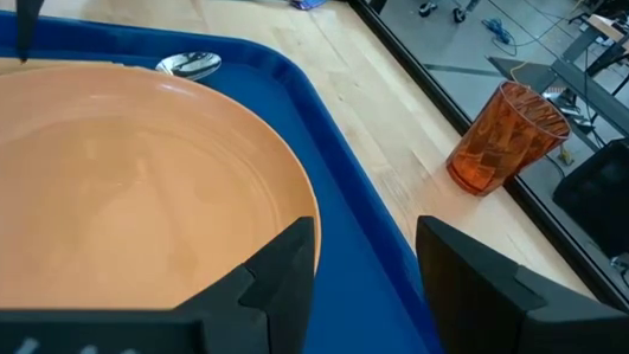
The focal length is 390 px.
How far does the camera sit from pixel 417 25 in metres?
3.202

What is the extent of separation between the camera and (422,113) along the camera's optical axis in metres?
0.508

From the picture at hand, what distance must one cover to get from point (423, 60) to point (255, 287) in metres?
2.981

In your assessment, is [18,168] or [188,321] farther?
[18,168]

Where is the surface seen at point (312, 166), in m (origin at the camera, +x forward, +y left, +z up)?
(0.358, 0.002, 0.010)

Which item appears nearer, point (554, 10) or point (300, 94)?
point (300, 94)

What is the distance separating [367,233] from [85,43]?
0.301m

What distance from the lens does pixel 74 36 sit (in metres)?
0.334

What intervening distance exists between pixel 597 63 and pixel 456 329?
3.093m

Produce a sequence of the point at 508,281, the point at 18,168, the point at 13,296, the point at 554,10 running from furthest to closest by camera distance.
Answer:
the point at 554,10
the point at 18,168
the point at 13,296
the point at 508,281

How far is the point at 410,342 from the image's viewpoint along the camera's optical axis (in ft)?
0.919

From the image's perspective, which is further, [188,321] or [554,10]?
[554,10]

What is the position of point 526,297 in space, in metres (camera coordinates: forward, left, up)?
(0.060, -0.034, -0.019)

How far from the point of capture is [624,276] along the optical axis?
2.099 meters

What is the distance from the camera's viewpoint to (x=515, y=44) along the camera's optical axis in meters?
3.798

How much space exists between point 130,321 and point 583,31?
9.452ft

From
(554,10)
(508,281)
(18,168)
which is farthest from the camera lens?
(554,10)

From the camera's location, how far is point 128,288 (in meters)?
0.227

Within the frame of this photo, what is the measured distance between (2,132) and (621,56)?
9.645 feet

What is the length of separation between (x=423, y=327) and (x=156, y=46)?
1.131ft

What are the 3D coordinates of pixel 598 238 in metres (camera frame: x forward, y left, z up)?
(2.115, -1.625, -0.352)

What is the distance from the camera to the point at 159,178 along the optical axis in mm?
279

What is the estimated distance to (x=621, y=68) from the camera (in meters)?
2.660
